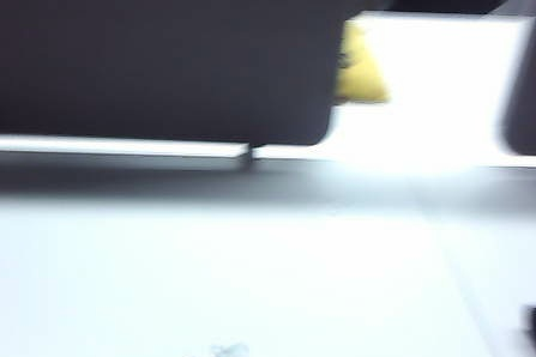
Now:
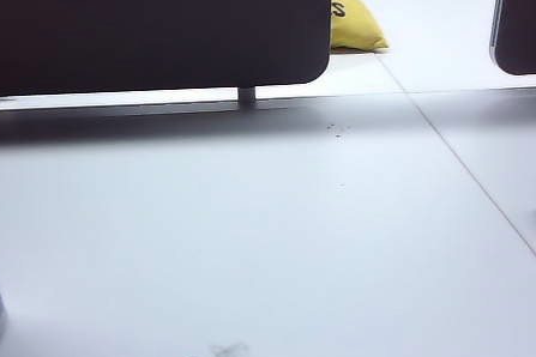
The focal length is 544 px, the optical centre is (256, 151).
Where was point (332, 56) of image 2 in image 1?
[335, 109]
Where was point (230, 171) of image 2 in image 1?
[226, 250]
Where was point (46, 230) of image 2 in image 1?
[41, 310]
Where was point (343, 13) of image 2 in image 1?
[348, 65]
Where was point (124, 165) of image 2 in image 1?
[122, 232]
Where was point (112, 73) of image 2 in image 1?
[117, 126]
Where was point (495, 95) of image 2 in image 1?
[495, 174]
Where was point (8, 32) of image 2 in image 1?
[17, 81]
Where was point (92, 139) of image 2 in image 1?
[93, 194]
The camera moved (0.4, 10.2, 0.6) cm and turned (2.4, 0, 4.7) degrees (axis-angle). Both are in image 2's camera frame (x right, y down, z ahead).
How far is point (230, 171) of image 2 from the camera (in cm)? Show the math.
Same point in image 1: (226, 250)
Lens distortion: small
Corrected for the turn = (226, 250) rotated by (-2.4, 0, -4.7) degrees = (235, 276)
Disparity in y = 276 - 171 = 105 px
Pixels from centre = 276 - 151 = 125 px
Depth = (focal length * move down - pixels from centre * move ahead) / disparity = (544 * 10.2 - 125 * 0.6) / 105 = (5548.8 - 75) / 105 = 5473.8 / 105 = 52.1 cm
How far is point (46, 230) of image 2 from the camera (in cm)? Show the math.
Same point in image 1: (41, 310)
Lens distortion: small
Corrected for the turn = (41, 310) rotated by (-2.4, 0, -4.7) degrees = (53, 352)
Disparity in y = 352 - 230 = 122 px
Pixels from centre = 352 - 151 = 201 px
Depth = (focal length * move down - pixels from centre * move ahead) / disparity = (544 * 10.2 - 201 * 0.6) / 122 = (5548.8 - 120.6) / 122 = 5428.2 / 122 = 44.5 cm
